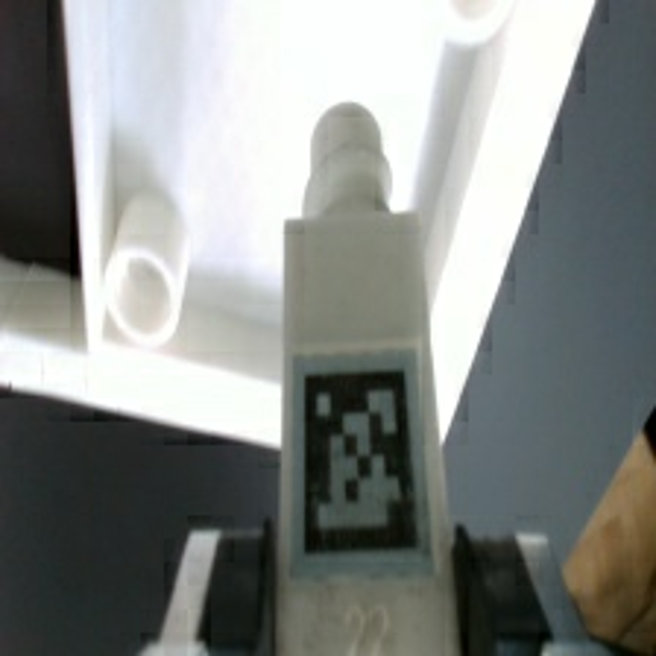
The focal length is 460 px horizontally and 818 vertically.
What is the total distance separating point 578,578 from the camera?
161.3 centimetres

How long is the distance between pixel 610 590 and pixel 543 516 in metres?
1.625

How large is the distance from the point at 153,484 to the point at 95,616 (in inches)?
4.19

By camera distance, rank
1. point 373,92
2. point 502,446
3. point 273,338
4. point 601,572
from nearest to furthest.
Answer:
1. point 373,92
2. point 273,338
3. point 502,446
4. point 601,572

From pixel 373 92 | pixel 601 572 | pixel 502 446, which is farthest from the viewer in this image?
pixel 601 572

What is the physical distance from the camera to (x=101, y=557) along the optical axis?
0.325 m

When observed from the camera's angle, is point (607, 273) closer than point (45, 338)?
No

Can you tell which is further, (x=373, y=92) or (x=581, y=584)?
(x=581, y=584)

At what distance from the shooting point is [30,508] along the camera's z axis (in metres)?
0.302

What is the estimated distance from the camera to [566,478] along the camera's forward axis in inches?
12.47

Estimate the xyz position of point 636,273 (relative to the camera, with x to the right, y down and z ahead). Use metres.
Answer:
(0.166, -0.015, 0.254)

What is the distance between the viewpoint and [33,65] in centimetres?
19.5

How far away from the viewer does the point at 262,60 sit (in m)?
0.199

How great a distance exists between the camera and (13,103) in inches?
7.91

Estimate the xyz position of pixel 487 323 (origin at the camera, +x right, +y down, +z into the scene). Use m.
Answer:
(0.088, 0.000, 0.262)

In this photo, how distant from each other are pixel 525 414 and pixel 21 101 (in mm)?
285

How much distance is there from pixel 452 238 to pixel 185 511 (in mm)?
206

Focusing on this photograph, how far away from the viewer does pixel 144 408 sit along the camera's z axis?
23.3 centimetres

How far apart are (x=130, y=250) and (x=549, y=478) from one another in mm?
273

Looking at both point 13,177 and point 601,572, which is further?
point 601,572

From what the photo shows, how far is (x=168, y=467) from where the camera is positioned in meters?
0.294

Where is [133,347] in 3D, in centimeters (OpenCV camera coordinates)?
(-9.5, 0.7, 22.1)

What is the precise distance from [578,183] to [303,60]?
140 millimetres
